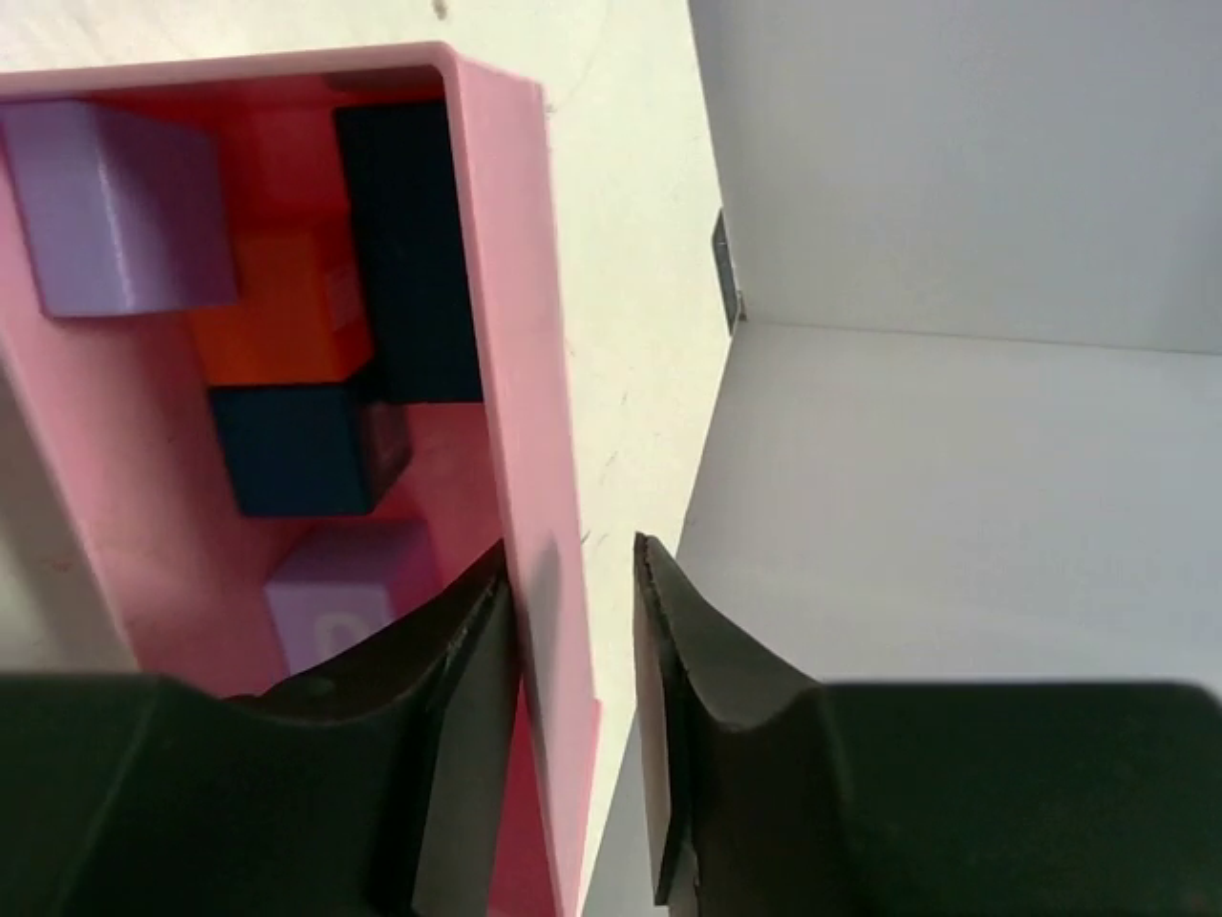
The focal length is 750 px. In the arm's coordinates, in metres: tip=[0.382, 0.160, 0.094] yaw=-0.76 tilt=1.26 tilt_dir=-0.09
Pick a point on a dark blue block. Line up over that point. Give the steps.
Dark blue block: pixel (296, 449)
Where the gripper would land: (558, 549)
Offset right in the image ≈ -0.019 m
Offset up in the image ≈ 0.020 m
Image right, in the arm's axes = (cos(yaw), sin(yaw)) = (cos(-0.76), sin(-0.76)) = (0.725, -0.689)
Image up, in the arm's axes = (-sin(yaw), cos(yaw)) = (0.689, 0.725)
Move = offset right * image right + offset up * image up = -0.019 * (0.725, -0.689) + 0.020 * (0.689, 0.725) = (0.000, 0.028) m
Goal = tip + move = (0.382, 0.160) + (0.000, 0.028) = (0.382, 0.188) m
Distance to move = sqrt(0.000^2 + 0.028^2) = 0.028 m
Lined up to begin with (within 0.02 m)? 0.028 >= 0.02, so no
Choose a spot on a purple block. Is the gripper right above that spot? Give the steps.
Purple block: pixel (115, 207)
Where the gripper would land: (558, 549)
Offset right in the image ≈ -0.050 m
Offset up in the image ≈ 0.063 m
Image right, in the arm's axes = (cos(yaw), sin(yaw)) = (cos(-0.76), sin(-0.76)) = (0.725, -0.689)
Image up, in the arm's axes = (-sin(yaw), cos(yaw)) = (0.689, 0.725)
Move = offset right * image right + offset up * image up = -0.050 * (0.725, -0.689) + 0.063 * (0.689, 0.725) = (0.007, 0.080) m
Goal = tip + move = (0.382, 0.160) + (0.007, 0.080) = (0.389, 0.240) m
Distance to move = sqrt(0.007^2 + 0.080^2) = 0.080 m
Lined up (within 0.02 m)? 0.080 >= 0.02, so no
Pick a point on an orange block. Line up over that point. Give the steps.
Orange block: pixel (277, 316)
Where the gripper would land: (558, 549)
Offset right in the image ≈ -0.023 m
Offset up in the image ≈ 0.046 m
Image right, in the arm's axes = (cos(yaw), sin(yaw)) = (cos(-0.76), sin(-0.76)) = (0.725, -0.689)
Image up, in the arm's axes = (-sin(yaw), cos(yaw)) = (0.689, 0.725)
Move = offset right * image right + offset up * image up = -0.023 * (0.725, -0.689) + 0.046 * (0.689, 0.725) = (0.015, 0.049) m
Goal = tip + move = (0.382, 0.160) + (0.015, 0.049) = (0.397, 0.209) m
Distance to move = sqrt(0.015^2 + 0.049^2) = 0.051 m
Lined up to begin with (within 0.02 m)? 0.051 >= 0.02, so no
